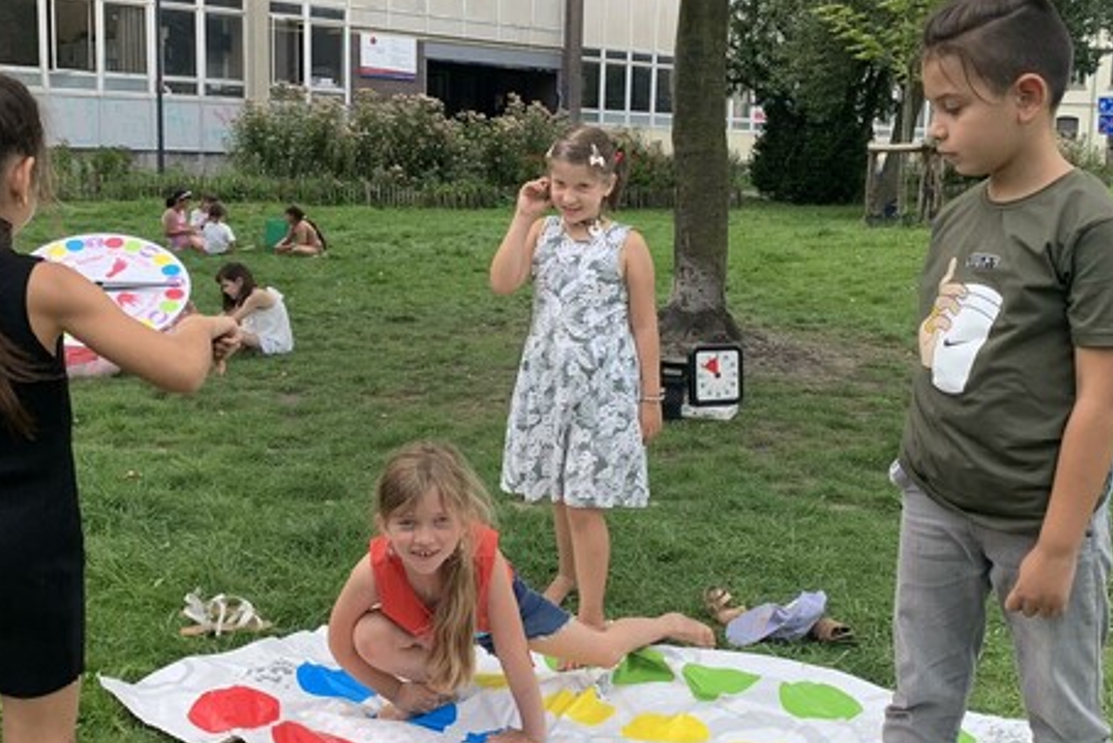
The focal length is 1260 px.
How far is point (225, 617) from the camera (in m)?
4.29
